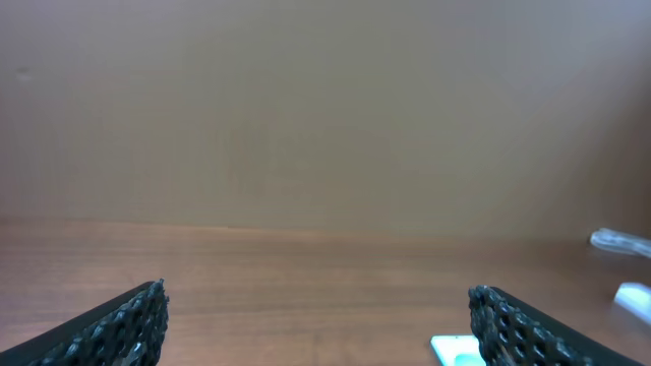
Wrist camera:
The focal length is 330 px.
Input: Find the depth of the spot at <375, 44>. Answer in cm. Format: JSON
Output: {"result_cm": 57.5}
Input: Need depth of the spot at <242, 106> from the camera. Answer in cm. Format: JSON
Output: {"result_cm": 57.5}
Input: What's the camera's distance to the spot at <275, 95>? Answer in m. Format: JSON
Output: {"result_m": 0.578}
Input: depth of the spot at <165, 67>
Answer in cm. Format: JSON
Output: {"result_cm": 53.8}
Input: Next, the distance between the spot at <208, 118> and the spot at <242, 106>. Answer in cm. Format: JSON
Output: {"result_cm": 6.4}
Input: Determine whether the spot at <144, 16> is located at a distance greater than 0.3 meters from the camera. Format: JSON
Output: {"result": true}
